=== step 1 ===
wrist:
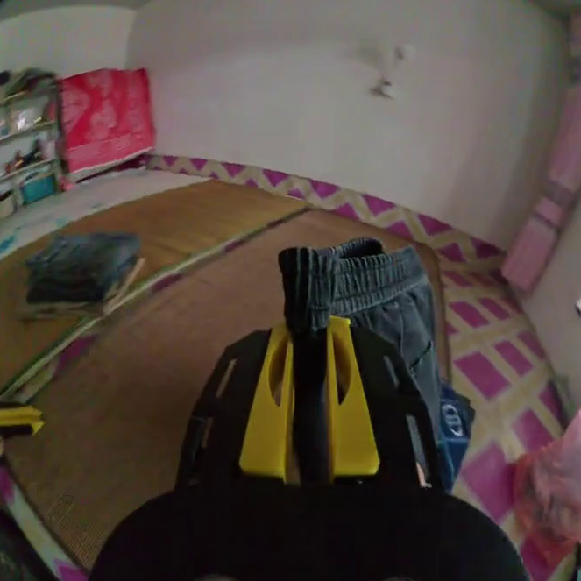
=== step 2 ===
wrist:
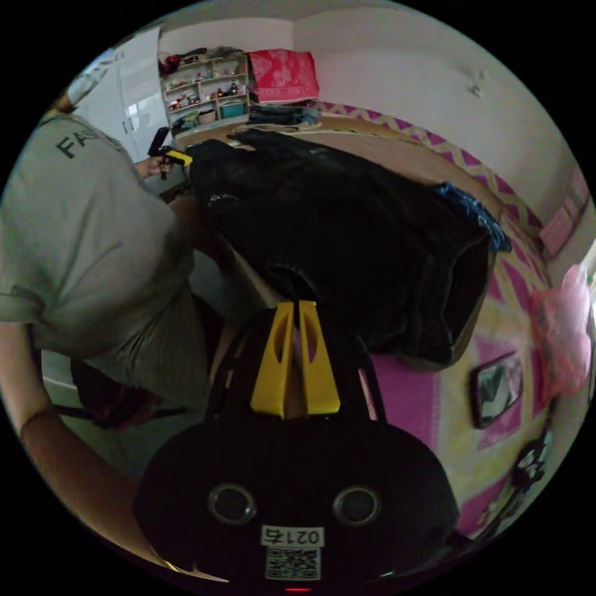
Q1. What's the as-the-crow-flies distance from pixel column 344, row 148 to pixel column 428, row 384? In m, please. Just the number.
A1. 1.17

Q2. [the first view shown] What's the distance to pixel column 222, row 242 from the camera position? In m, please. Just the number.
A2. 1.41

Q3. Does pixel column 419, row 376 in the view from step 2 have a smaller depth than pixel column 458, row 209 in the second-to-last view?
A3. Yes.

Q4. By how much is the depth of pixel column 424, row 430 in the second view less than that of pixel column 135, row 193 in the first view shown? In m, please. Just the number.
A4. 1.84

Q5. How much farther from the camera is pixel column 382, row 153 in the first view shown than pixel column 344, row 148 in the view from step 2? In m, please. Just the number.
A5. 1.09

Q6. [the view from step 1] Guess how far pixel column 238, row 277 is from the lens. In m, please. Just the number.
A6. 1.16

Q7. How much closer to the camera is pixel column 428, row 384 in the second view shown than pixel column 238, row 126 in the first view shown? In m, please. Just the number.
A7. 2.00

